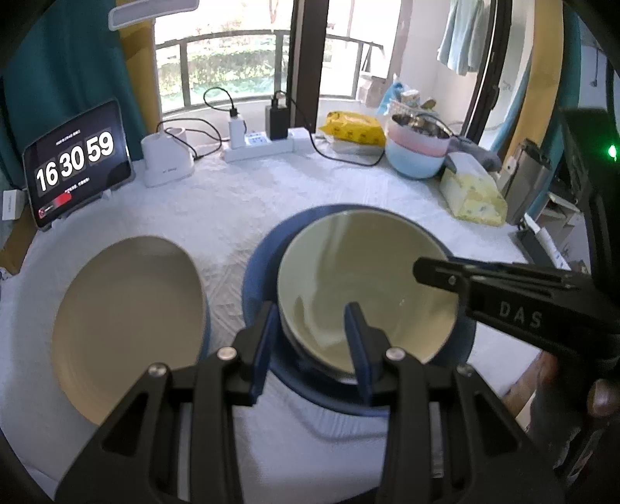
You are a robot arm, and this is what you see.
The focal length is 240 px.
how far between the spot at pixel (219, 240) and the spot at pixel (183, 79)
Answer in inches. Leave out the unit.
71.6
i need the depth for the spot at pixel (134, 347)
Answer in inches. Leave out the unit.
6.6
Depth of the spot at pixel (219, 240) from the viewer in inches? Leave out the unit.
10.8
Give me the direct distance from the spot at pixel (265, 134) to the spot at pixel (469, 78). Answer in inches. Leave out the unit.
89.0
